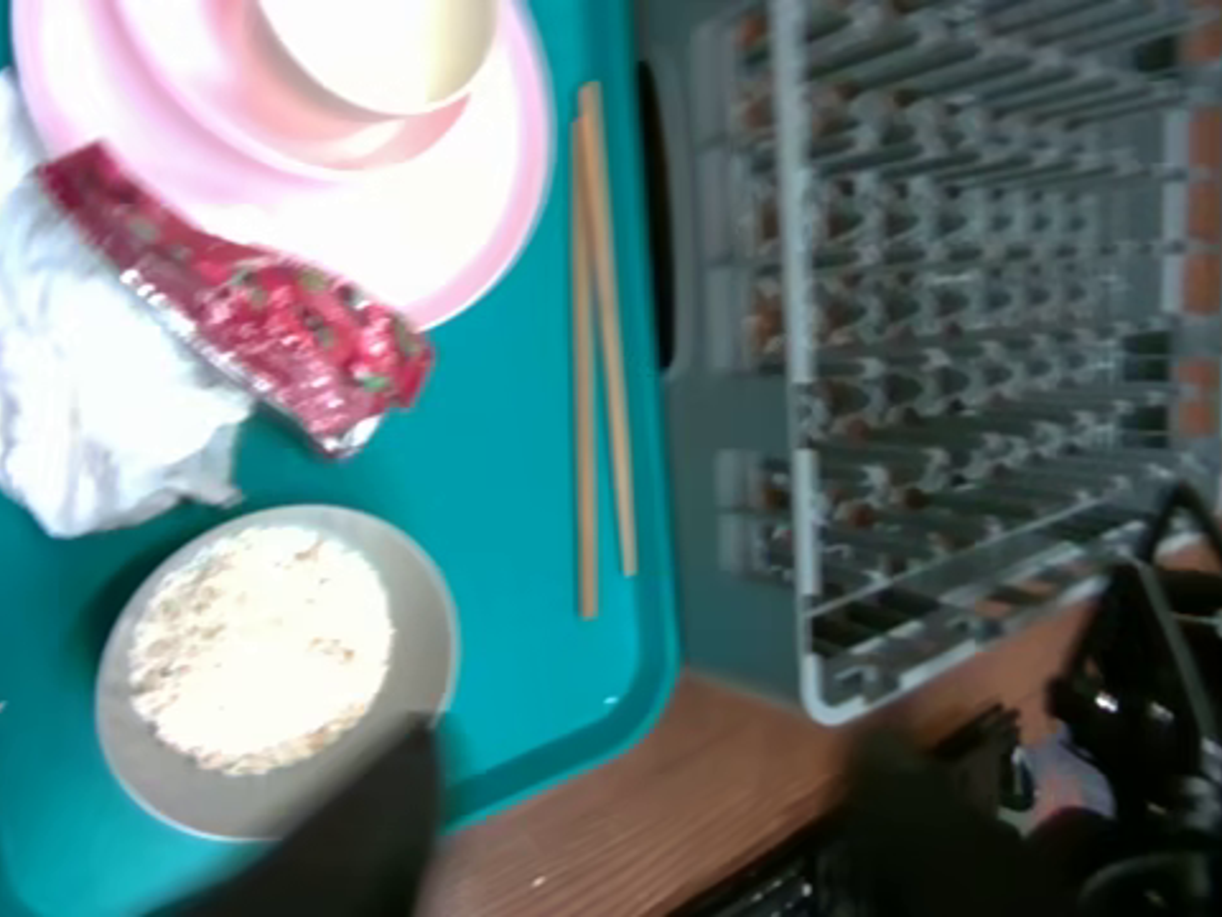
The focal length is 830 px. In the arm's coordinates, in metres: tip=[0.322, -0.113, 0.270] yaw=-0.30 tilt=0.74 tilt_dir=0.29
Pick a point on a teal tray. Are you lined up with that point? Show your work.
Teal tray: at (47, 844)
Where the gripper would land, going straight down: (235, 513)
Gap right in the picture ~ -0.056 m
Gap up in the picture ~ -0.119 m
Picture right, in the arm's axes = (cos(yaw), sin(yaw)) = (cos(-0.30), sin(-0.30)) = (0.955, -0.296)
Picture up, in the arm's axes = (-sin(yaw), cos(yaw)) = (0.296, 0.955)
Move = gap right * picture right + gap up * picture up = -0.056 * (0.955, -0.296) + (-0.119) * (0.296, 0.955) = (-0.089, -0.097) m
New position = tip + move = (0.322, -0.113) + (-0.089, -0.097) = (0.233, -0.210) m
Length of the move = sqrt((-0.089)**2 + (-0.097)**2) = 0.132 m
Lined up (within 0.02 m)? 0.132 >= 0.02, so no
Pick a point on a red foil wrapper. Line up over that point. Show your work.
Red foil wrapper: at (324, 352)
Where the gripper would land, going straight down: (235, 513)
Gap right in the picture ~ 0.030 m
Gap up in the picture ~ 0.055 m
Picture right, in the arm's axes = (cos(yaw), sin(yaw)) = (cos(-0.30), sin(-0.30)) = (0.955, -0.296)
Picture up, in the arm's axes = (-sin(yaw), cos(yaw)) = (0.296, 0.955)
Move = gap right * picture right + gap up * picture up = 0.030 * (0.955, -0.296) + 0.055 * (0.296, 0.955) = (0.045, 0.044) m
New position = tip + move = (0.322, -0.113) + (0.045, 0.044) = (0.367, -0.069) m
Length of the move = sqrt(0.045**2 + 0.044**2) = 0.063 m
Lined up already (within 0.02 m)? 0.063 >= 0.02, so no
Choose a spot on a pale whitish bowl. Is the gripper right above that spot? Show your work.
Pale whitish bowl: at (222, 806)
Where the gripper would land, going straight down: (235, 513)
Gap right in the picture ~ -0.005 m
Gap up in the picture ~ -0.106 m
Picture right, in the arm's axes = (cos(yaw), sin(yaw)) = (cos(-0.30), sin(-0.30)) = (0.955, -0.296)
Picture up, in the arm's axes = (-sin(yaw), cos(yaw)) = (0.296, 0.955)
Move = gap right * picture right + gap up * picture up = -0.005 * (0.955, -0.296) + (-0.106) * (0.296, 0.955) = (-0.036, -0.100) m
New position = tip + move = (0.322, -0.113) + (-0.036, -0.100) = (0.286, -0.213) m
Length of the move = sqrt((-0.036)**2 + (-0.100)**2) = 0.106 m
Lined up (within 0.02 m)? 0.106 >= 0.02, so no
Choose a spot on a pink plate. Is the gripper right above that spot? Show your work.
Pink plate: at (421, 227)
Where the gripper would land, going straight down: (235, 513)
Gap right in the picture ~ 0.078 m
Gap up in the picture ~ 0.110 m
Picture right, in the arm's axes = (cos(yaw), sin(yaw)) = (cos(-0.30), sin(-0.30)) = (0.955, -0.296)
Picture up, in the arm's axes = (-sin(yaw), cos(yaw)) = (0.296, 0.955)
Move = gap right * picture right + gap up * picture up = 0.078 * (0.955, -0.296) + 0.110 * (0.296, 0.955) = (0.107, 0.082) m
New position = tip + move = (0.322, -0.113) + (0.107, 0.082) = (0.429, -0.031) m
Length of the move = sqrt(0.107**2 + 0.082**2) = 0.135 m
Lined up (within 0.02 m)? 0.135 >= 0.02, so no
